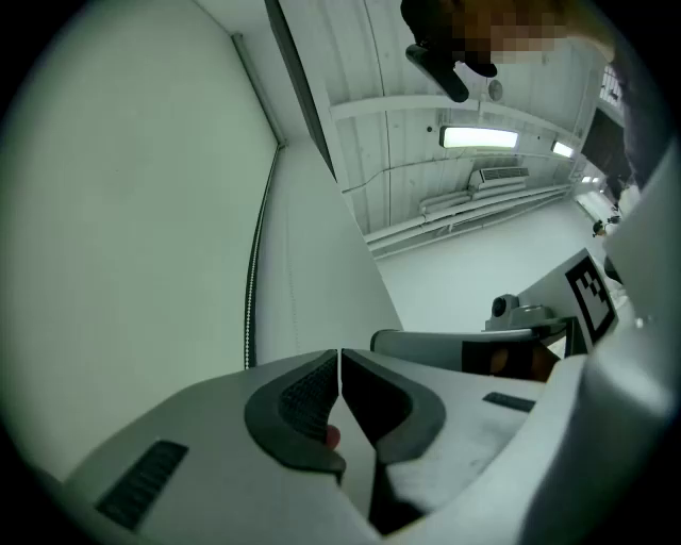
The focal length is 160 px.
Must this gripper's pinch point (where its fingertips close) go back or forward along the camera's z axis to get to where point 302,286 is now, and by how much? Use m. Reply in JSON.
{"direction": "forward", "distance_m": 0.169}

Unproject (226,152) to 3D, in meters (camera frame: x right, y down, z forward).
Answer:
(-0.247, -0.259, 0.255)

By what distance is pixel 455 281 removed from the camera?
171.7 centimetres

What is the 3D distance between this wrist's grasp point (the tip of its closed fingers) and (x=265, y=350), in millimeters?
190

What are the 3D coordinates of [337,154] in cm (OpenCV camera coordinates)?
(-2.1, -91.7, 108.9)

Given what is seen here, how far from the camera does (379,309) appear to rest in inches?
9.09

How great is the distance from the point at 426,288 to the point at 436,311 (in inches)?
11.43

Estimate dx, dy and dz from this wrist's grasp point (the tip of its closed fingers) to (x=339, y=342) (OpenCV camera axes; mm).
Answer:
(-9, 47, 110)

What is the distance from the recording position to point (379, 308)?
23.1 centimetres

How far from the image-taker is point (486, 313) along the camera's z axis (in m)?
1.446

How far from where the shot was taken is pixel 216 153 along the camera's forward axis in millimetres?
223

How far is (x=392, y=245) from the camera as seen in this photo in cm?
201.9

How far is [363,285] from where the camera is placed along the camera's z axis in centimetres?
25.5

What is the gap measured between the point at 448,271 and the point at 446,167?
1.291 metres

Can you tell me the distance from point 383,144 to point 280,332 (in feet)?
5.618

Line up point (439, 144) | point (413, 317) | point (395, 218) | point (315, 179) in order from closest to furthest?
point (315, 179)
point (439, 144)
point (413, 317)
point (395, 218)

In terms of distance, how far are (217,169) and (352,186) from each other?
1.548 m

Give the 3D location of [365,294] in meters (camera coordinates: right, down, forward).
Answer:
(0.039, 0.034, 0.248)

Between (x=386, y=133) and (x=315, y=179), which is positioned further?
(x=386, y=133)

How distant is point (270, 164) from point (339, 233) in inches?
21.65

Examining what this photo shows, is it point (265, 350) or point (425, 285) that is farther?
point (425, 285)

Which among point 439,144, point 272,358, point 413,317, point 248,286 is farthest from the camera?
point 413,317

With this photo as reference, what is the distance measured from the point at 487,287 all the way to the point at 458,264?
1.587 ft

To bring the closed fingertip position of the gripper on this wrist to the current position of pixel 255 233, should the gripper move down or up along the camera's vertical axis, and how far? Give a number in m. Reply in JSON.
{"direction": "up", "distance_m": 0.144}

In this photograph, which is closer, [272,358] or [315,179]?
[272,358]

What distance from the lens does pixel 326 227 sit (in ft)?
1.120

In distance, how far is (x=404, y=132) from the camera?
1.165 metres
